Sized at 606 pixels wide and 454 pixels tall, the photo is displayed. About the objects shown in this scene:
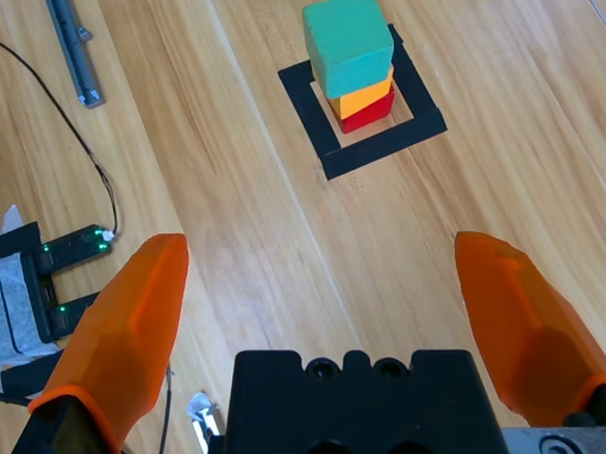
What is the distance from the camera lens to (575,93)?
0.362 metres

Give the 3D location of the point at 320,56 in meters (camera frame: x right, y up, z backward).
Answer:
(0.010, 0.093, -0.255)

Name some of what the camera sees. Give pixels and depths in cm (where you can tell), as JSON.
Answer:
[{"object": "yellow cube", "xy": [363, 98], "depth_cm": 31.1}, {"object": "teal-green cube", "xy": [348, 37], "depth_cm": 25.3}, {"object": "grey metal rail", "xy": [61, 14], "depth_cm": 39.0}, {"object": "thin black cable", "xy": [50, 95]}, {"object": "black tape square", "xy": [333, 144], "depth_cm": 36.9}]

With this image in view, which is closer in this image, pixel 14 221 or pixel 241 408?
pixel 241 408

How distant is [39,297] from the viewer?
0.344m

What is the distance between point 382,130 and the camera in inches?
14.50

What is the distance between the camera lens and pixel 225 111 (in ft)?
1.248

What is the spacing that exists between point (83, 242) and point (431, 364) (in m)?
0.334

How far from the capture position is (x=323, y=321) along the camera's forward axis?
1.136ft

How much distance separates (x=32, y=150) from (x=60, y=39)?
95 mm

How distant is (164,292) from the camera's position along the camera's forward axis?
0.117 m

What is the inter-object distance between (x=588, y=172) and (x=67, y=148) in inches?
16.31

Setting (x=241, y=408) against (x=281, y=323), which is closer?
(x=241, y=408)

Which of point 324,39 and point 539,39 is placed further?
point 539,39

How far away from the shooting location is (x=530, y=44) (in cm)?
37.2

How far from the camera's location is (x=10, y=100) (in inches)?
15.56

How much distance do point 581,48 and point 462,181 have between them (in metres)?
0.148

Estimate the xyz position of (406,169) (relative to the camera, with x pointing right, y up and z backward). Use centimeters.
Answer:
(8.0, 4.4, -36.1)
